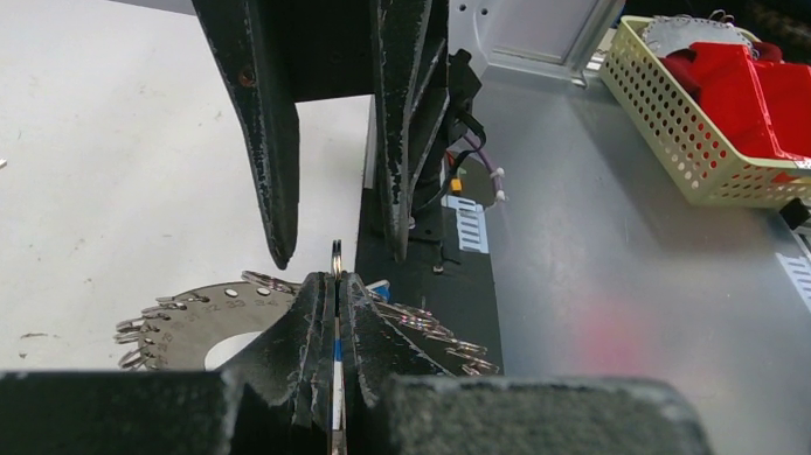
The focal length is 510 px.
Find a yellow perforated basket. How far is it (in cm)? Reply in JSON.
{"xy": [720, 176], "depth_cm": 54.3}
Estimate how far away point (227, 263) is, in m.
0.430
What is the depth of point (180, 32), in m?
0.647
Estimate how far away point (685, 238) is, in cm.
54.8
